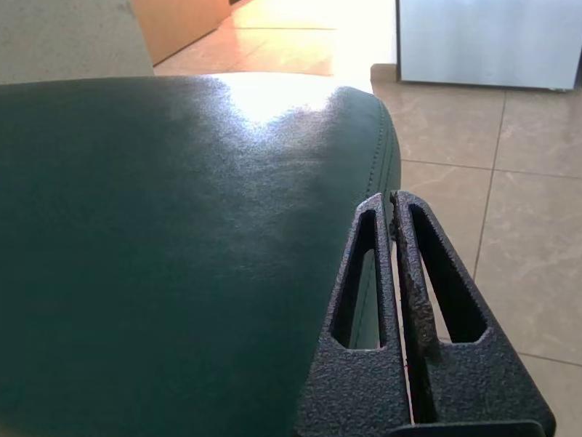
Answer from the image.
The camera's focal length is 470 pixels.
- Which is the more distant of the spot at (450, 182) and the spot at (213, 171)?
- The spot at (450, 182)
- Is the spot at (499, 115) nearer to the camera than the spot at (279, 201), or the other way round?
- The spot at (279, 201)
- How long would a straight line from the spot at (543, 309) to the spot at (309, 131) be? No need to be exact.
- 769 millimeters
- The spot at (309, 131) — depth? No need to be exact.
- 269 millimeters
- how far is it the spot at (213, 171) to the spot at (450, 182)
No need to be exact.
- 1066 millimeters
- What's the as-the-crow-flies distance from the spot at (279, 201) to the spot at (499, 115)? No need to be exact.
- 1445 millimeters
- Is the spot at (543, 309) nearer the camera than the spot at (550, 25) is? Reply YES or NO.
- YES
